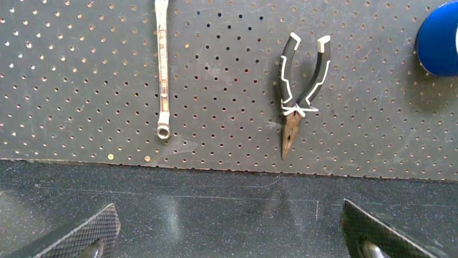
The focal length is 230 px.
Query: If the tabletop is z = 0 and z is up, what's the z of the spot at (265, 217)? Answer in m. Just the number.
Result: 0.000
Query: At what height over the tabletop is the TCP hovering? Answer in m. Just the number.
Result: 0.147
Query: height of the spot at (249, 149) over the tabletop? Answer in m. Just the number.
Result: 0.035
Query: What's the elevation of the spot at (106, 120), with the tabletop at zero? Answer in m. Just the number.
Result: 0.064
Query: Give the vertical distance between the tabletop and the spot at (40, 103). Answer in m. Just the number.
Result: 0.082
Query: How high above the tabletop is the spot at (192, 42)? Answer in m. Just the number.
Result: 0.168
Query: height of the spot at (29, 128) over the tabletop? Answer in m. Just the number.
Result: 0.047
